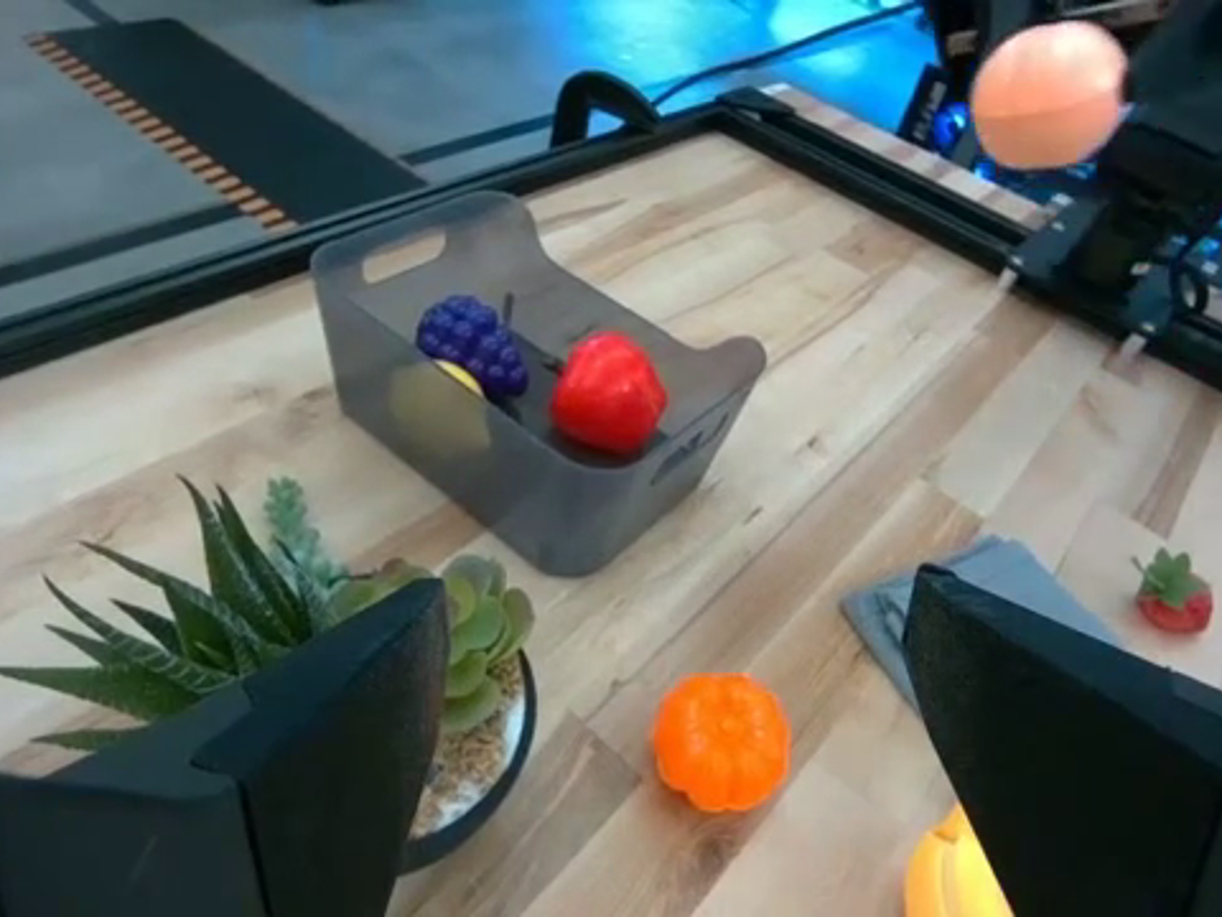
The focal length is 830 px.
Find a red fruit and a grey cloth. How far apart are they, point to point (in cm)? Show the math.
Red fruit: at (607, 406), depth ≈ 41.3 cm
Grey cloth: at (999, 564), depth ≈ 42.1 cm
Offset in the image plane ≈ 21.6 cm
Depth offset = 42.1 - 41.3 = 0.8 cm
Straight-line distance = √(offset in the image plane² + depth offset²) = √(21.6² + 0.8²) = 21.6 cm
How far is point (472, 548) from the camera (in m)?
0.389
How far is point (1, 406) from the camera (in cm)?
39.7
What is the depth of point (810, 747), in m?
0.346
